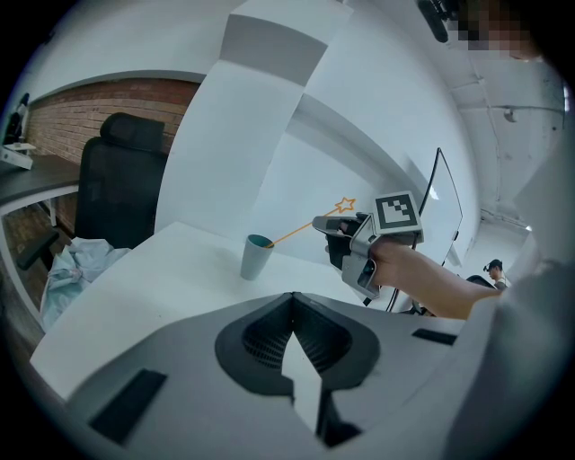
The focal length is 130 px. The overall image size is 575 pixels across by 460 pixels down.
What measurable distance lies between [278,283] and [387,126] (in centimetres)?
96.2

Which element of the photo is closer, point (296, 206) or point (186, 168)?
point (186, 168)

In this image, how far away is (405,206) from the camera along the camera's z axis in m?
0.151

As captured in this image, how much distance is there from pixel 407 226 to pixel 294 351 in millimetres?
295

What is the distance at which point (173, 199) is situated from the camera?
0.454 metres

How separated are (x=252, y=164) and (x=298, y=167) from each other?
296mm

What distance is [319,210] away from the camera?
0.790 metres

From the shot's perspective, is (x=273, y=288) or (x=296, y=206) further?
(x=296, y=206)

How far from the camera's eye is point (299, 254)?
854mm

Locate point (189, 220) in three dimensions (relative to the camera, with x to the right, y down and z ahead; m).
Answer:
(-0.416, -0.031, 0.492)

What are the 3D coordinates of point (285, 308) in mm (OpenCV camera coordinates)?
(-3, 59, 91)

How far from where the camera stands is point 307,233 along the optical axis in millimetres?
819

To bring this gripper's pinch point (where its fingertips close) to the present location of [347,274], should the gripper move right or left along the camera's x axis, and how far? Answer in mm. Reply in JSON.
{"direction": "right", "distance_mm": 82}

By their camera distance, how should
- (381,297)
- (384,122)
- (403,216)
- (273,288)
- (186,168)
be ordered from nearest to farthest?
(403,216)
(273,288)
(186,168)
(384,122)
(381,297)

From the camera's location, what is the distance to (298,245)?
83.3 centimetres

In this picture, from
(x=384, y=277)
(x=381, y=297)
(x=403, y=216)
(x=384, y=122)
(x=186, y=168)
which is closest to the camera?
(x=403, y=216)

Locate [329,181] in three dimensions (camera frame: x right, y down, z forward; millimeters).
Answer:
(234, -268, 747)

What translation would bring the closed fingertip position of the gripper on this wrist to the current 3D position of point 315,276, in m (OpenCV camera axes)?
(0.107, 0.152, 0.443)

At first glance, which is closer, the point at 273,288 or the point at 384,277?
the point at 384,277

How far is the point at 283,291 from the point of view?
38.6 centimetres

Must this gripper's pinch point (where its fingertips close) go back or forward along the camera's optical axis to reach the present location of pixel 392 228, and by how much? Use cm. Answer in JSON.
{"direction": "forward", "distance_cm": 4.2}

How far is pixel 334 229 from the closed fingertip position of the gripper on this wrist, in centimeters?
15.0

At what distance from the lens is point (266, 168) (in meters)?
0.496

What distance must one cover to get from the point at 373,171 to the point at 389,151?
18.9cm

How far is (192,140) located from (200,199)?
23.5 centimetres

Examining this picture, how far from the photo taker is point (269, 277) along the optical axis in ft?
1.396

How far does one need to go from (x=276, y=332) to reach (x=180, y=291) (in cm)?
27.7
